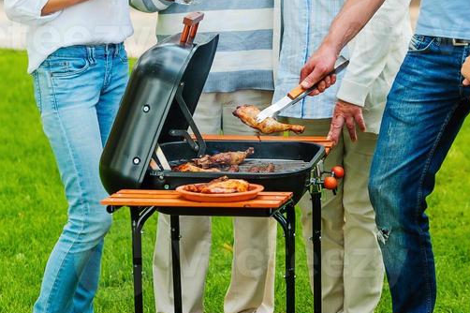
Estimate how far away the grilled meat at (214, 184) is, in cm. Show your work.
Edges: (177, 189), (251, 186)
Actual span ≈ 19.6 cm
Span in pixels = √((251 − 177)² + (189 − 186)²) = 74 px
Focal length ≈ 1220 px
Distance from the camera = focal length × actual span ÷ span in pixels = 1220 × 19.6 ÷ 74 = 323.1 cm
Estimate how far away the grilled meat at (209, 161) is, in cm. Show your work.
Edges: (174, 167), (252, 154)
Actual span ≈ 23.0 cm
Span in pixels = √((252 − 174)² + (167 − 154)²) = 79 px
Distance from the camera = focal length × actual span ÷ span in pixels = 1220 × 23.0 ÷ 79 = 355.2 cm
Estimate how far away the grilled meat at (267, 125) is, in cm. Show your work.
Edges: (235, 108), (297, 134)
Actual span ≈ 20.5 cm
Span in pixels = √((297 − 235)² + (134 − 108)²) = 67 px
Distance from the camera = focal length × actual span ÷ span in pixels = 1220 × 20.5 ÷ 67 = 373.3 cm
